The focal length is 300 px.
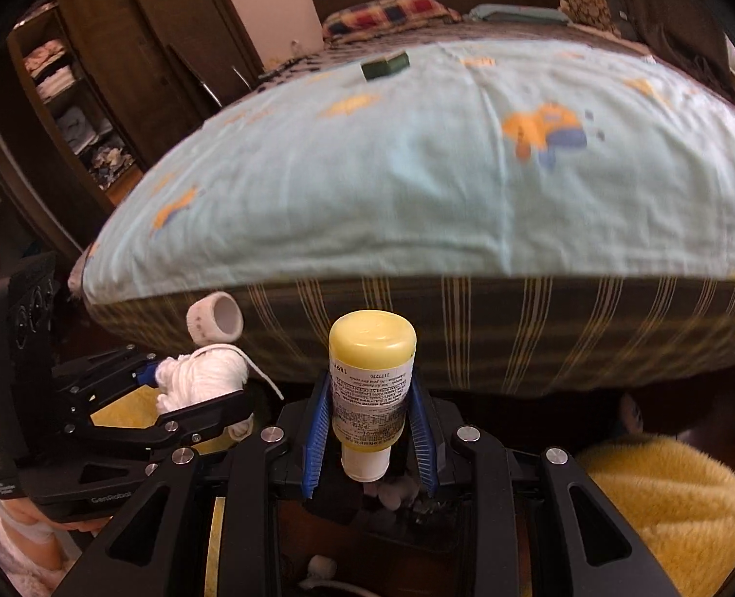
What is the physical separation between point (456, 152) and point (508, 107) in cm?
5.6

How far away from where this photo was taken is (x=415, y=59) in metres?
0.328

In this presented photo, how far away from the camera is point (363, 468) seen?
0.115 meters

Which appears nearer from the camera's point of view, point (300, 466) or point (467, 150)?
point (300, 466)

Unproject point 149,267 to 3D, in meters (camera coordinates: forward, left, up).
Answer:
(0.215, 0.194, 0.029)

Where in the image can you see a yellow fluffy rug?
(659,511)

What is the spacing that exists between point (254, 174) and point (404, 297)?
0.136 m

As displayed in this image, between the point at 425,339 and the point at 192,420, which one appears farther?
the point at 425,339

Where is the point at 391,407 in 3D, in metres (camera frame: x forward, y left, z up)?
(0.100, -0.008, -0.038)

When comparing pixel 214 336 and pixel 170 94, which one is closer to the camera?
pixel 214 336

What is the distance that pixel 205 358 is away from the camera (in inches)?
6.01

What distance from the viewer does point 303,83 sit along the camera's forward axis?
45.7cm

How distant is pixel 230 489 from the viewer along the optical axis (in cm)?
5.3

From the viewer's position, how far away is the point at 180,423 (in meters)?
0.110

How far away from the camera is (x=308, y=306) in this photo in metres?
0.172

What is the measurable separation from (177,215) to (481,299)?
238 mm

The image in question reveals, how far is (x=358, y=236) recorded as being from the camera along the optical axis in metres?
0.143

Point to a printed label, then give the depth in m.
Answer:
(370, 375), 0.094 m

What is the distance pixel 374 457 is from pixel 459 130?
0.162 m
